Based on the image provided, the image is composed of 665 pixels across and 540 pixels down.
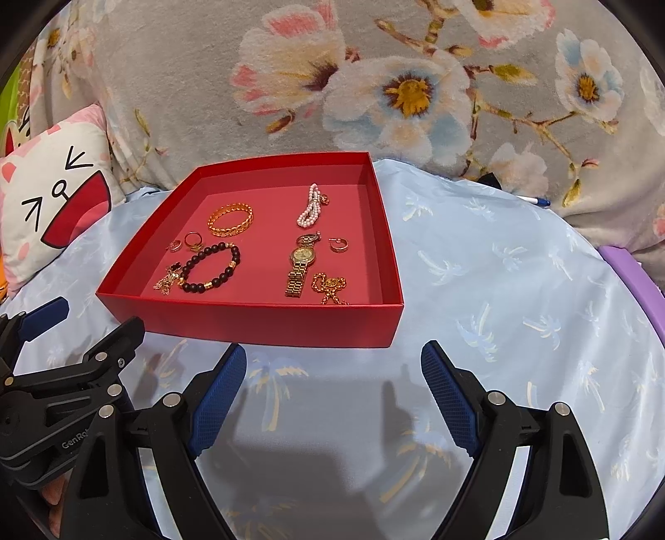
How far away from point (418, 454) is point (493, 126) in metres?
0.415

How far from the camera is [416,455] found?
114 mm

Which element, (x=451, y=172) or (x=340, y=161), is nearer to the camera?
(x=340, y=161)

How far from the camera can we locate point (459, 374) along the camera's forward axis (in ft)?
0.271

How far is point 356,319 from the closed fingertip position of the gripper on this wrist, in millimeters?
25

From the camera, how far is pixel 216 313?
0.482ft

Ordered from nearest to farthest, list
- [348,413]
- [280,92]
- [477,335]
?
1. [348,413]
2. [477,335]
3. [280,92]

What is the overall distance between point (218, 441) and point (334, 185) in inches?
12.36

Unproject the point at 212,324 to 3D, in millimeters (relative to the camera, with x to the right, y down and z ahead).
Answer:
(-82, 31, 157)

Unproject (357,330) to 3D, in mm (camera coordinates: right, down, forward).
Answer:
(14, 31, 154)

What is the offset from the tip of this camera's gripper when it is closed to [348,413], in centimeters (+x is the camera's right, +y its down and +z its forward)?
(0.7, 4.3, 0.8)

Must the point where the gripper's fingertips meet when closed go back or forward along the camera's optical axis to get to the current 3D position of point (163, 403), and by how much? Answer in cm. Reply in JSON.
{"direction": "back", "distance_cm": 6.7}

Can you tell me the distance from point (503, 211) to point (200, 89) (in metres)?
0.488

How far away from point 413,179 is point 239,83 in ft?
0.990

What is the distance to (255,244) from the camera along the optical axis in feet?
0.829

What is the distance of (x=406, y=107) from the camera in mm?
295

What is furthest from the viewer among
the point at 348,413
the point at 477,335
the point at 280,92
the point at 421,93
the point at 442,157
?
the point at 442,157

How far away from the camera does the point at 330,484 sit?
0.341ft

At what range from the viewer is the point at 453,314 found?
19.0 cm

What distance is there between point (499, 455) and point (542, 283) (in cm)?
24.5

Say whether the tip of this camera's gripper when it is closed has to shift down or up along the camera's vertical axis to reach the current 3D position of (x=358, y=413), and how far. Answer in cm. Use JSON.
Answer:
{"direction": "down", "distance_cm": 4.3}

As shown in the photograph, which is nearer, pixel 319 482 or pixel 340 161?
pixel 319 482

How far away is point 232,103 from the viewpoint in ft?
1.034

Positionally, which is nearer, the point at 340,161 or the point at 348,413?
the point at 348,413

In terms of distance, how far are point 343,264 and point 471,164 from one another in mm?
302

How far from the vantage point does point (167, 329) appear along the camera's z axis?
169mm

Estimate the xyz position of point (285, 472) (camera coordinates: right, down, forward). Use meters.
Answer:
(-0.026, 0.104, 0.108)
